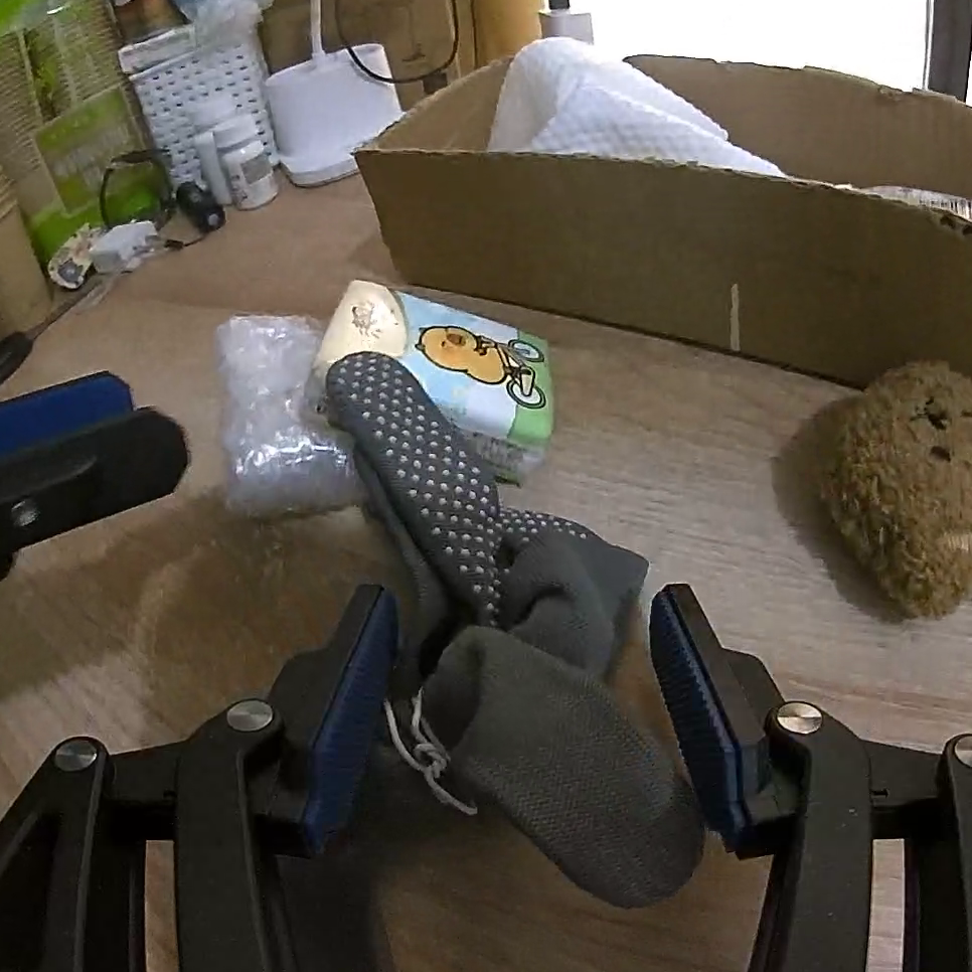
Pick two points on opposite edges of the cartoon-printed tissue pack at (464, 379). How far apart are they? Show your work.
Actual span ≈ 6.5 cm
Endpoints: (333, 314), (554, 424)
Span in the image = √((554 − 333)² + (424 − 314)²) = 247 px
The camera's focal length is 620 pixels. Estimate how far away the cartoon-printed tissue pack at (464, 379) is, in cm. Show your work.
Distance from the camera = focal length × actual span / span in the image = 620 × 6.5 / 247 = 16.3 cm
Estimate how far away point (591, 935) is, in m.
0.09
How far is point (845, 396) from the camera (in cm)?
17.6
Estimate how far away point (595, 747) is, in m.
0.08
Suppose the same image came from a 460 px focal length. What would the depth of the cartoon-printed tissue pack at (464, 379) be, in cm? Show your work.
Distance from the camera = focal length × actual span / span in the image = 460 × 6.5 / 247 = 12.1 cm
